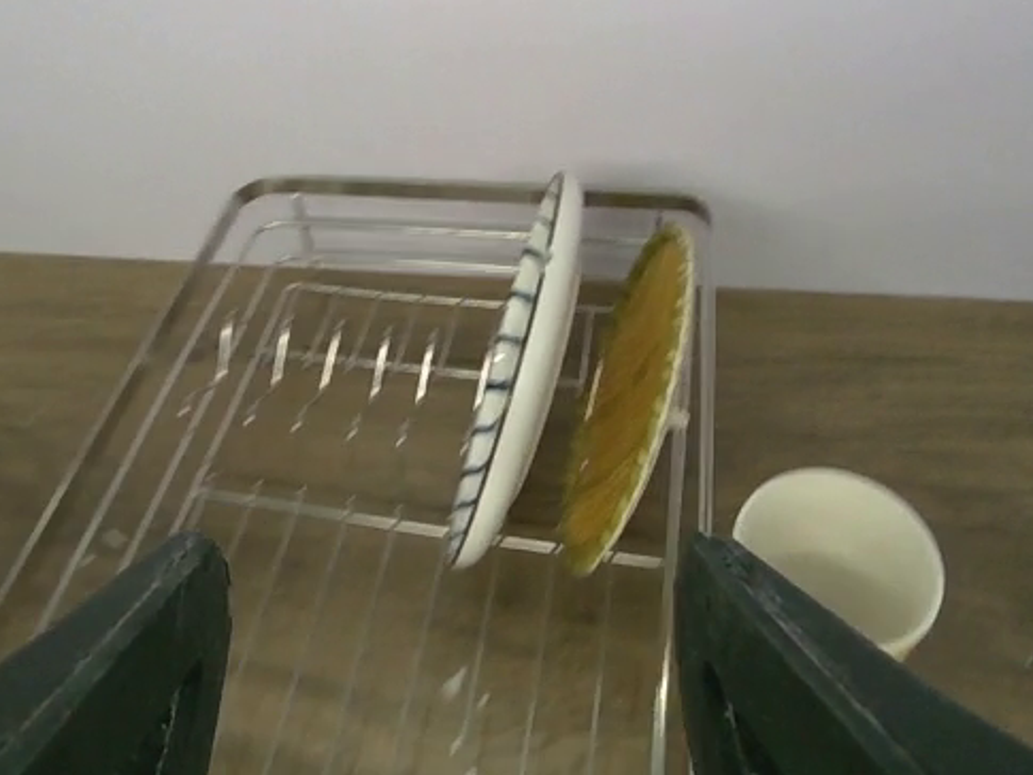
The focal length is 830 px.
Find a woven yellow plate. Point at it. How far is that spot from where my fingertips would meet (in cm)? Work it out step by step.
Where the fingertips would meet: pixel (452, 584), depth ≈ 9.5 cm
Woven yellow plate: pixel (648, 333), depth ≈ 38.9 cm
Ahead = object depth − fingertip depth = 38.9 − 9.5 = 29.4 cm
Right of the fingertips ≈ 9.7 cm
Down from the fingertips ≈ -1.2 cm
Straight-line distance = √(ahead² + right² + down²) = √(29.4² + 9.7² + (-1.2)²) = 31.0 cm
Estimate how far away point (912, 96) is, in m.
0.441
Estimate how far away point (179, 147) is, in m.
0.580
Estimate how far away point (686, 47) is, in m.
0.445
